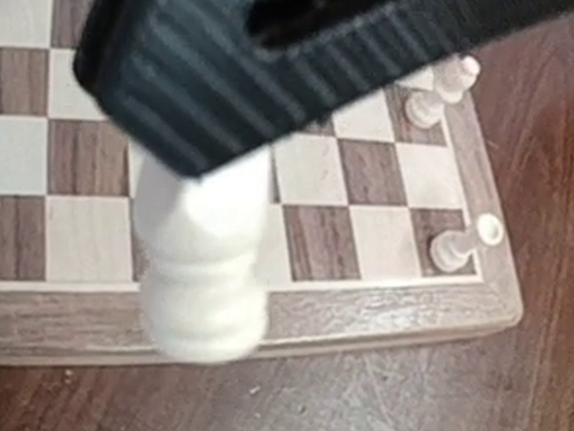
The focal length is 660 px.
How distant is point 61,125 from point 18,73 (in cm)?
2.7

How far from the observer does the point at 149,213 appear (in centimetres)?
7.2

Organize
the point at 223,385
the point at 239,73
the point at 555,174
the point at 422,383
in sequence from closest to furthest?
1. the point at 239,73
2. the point at 223,385
3. the point at 422,383
4. the point at 555,174

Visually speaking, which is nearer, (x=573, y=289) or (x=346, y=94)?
(x=346, y=94)

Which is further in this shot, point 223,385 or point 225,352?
point 223,385

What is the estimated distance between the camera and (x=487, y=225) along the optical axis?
0.251m

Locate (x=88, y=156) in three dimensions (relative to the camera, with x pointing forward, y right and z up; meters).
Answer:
(0.225, -0.070, 0.021)

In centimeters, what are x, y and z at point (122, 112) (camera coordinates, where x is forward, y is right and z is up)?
(5.9, -1.5, 1.0)

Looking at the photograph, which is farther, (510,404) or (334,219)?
(510,404)

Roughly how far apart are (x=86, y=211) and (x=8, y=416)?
0.077 metres

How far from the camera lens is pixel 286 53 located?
0.061 m

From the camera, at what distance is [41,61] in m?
0.231

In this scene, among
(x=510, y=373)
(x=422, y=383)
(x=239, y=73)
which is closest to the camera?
(x=239, y=73)

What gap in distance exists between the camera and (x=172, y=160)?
0.063 metres

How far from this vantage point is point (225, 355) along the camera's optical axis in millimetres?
78

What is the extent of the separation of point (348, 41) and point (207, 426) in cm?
19.9

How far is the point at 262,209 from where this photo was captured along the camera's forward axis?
0.074m

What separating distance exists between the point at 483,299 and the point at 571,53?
0.761 ft

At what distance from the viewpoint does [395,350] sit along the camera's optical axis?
0.278 m

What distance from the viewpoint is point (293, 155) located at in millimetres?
261

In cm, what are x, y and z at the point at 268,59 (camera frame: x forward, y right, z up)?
(6.1, -0.2, 1.5)

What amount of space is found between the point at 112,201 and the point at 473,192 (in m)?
0.163
